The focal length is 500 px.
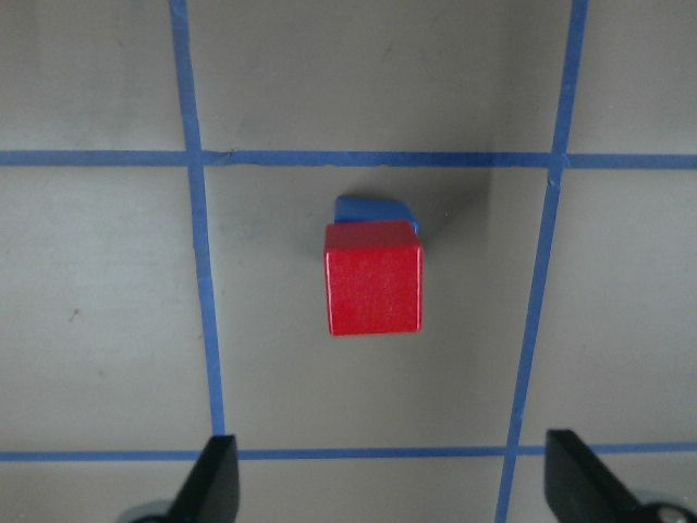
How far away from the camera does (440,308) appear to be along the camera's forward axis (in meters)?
0.370

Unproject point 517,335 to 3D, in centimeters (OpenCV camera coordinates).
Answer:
(12.3, 5.8, 38.0)

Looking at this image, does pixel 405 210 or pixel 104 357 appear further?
pixel 104 357

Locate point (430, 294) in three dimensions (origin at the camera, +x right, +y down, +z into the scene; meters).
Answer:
(0.055, 0.027, 0.365)

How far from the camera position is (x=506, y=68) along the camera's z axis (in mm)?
313

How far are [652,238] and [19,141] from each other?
0.430 meters

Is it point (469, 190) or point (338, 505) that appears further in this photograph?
point (338, 505)

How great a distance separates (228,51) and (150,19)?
0.155 feet

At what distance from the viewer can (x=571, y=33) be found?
12.10 inches

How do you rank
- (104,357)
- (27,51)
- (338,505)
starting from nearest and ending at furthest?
1. (27,51)
2. (104,357)
3. (338,505)

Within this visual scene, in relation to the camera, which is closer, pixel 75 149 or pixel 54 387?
pixel 75 149

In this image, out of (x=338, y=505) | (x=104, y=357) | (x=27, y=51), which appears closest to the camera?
(x=27, y=51)

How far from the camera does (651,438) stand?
1.374ft

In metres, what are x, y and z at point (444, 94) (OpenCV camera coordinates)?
(0.057, -0.103, 0.317)

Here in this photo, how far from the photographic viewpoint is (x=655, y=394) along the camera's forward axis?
0.403 meters

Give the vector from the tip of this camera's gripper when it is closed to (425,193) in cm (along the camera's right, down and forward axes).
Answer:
(3.6, -10.4, 18.0)

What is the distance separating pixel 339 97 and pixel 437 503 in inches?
13.61

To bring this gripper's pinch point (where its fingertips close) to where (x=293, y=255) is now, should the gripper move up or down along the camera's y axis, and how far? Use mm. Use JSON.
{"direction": "up", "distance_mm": 62}

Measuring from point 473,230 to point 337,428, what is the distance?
0.192 metres

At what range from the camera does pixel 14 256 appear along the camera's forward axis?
13.49 inches

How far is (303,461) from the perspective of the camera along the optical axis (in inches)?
16.30

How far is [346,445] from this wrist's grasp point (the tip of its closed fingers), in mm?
267

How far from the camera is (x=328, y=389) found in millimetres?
391

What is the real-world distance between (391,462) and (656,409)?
8.68 inches

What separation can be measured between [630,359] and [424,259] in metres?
0.186

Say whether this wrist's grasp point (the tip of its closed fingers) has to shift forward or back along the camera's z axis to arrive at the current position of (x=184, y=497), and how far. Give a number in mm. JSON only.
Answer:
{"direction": "back", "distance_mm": 48}

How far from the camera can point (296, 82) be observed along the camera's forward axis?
0.311 meters
